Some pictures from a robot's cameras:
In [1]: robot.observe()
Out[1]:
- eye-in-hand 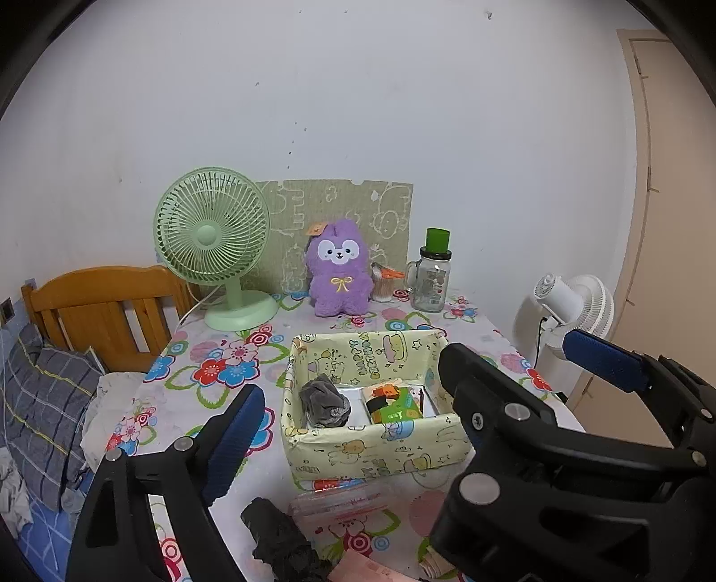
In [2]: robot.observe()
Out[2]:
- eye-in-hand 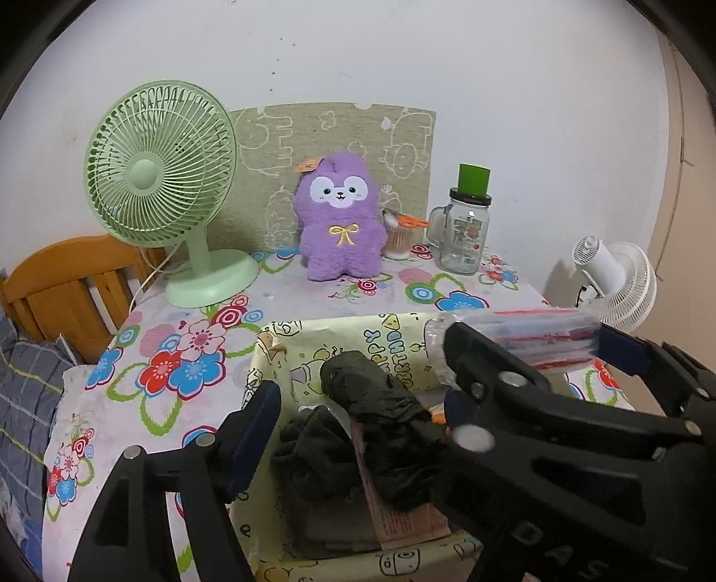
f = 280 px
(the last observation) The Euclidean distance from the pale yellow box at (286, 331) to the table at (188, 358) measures 19 centimetres.
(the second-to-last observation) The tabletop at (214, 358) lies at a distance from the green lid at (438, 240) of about 50 centimetres.
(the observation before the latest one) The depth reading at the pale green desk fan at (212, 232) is 38 centimetres.
